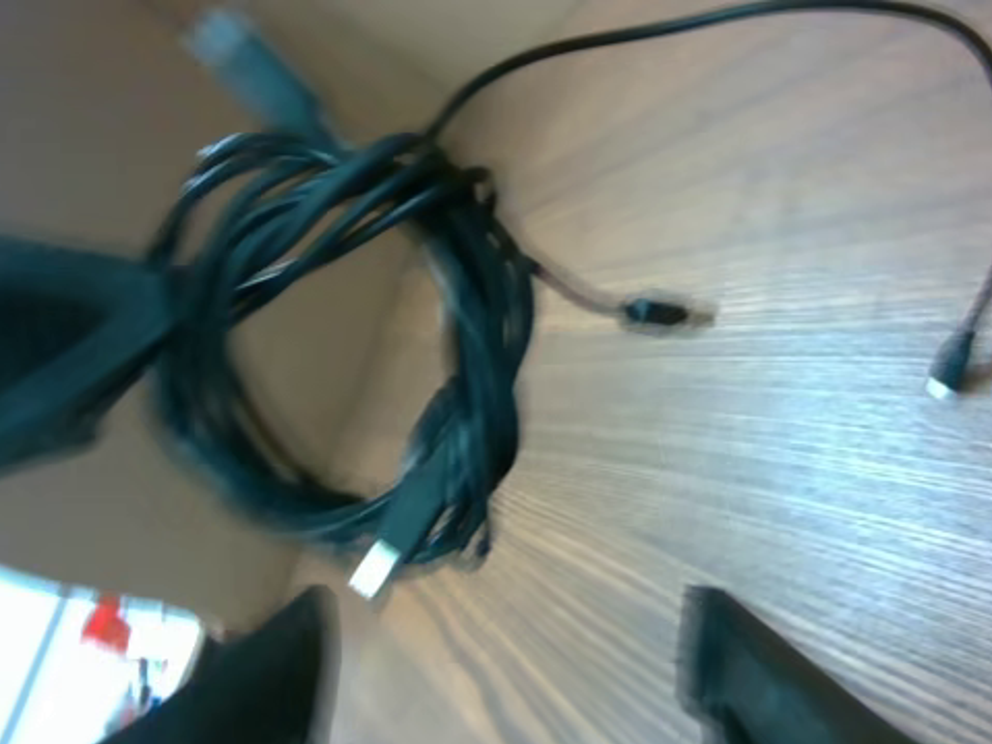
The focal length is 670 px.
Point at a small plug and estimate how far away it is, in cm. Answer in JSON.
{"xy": [947, 376], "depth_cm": 24.8}
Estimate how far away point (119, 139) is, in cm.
77.2
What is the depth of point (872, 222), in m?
0.299
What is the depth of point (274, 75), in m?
0.137
